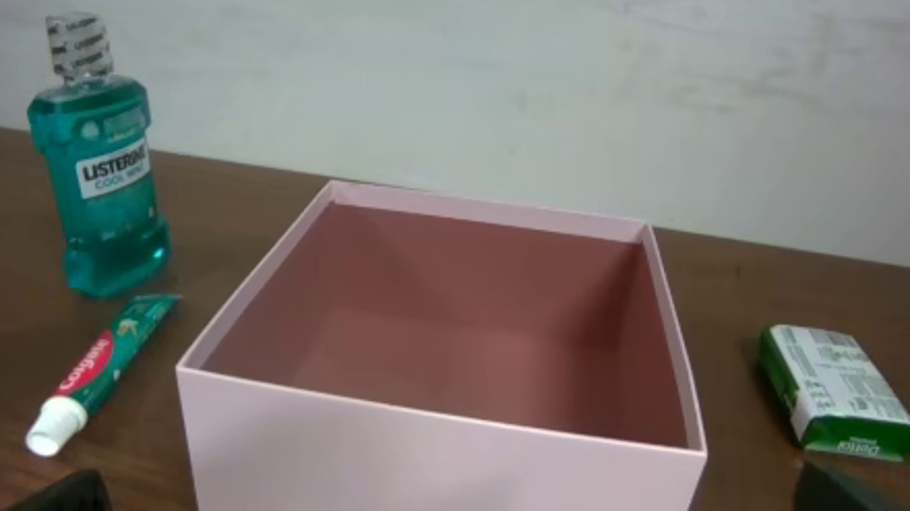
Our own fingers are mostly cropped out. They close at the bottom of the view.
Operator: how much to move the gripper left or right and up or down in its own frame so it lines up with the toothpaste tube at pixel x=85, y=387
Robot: left: 18.2 cm, down: 13.1 cm
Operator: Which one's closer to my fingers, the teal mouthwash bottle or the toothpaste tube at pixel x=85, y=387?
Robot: toothpaste tube
